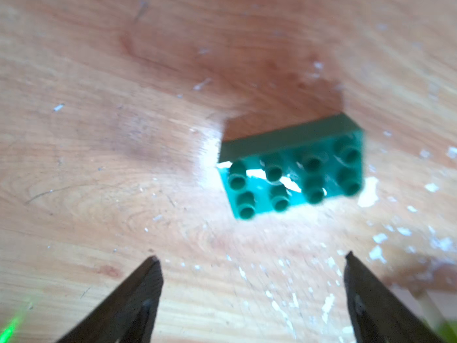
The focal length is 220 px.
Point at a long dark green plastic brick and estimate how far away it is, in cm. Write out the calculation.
Position in the image: (292, 168)
Edge pixels: (223, 185), (363, 151)
Size in pixels = sqrt((363 - 223)^2 + (185 - 151)^2) = 144 px
Physical size ≈ 6.0 cm
Depth = focal length * physical size / size in pixels = 220 * 6.0 / 144 = 9.2 cm
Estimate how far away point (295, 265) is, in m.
0.15
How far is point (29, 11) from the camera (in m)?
0.08
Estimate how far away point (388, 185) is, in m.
0.13
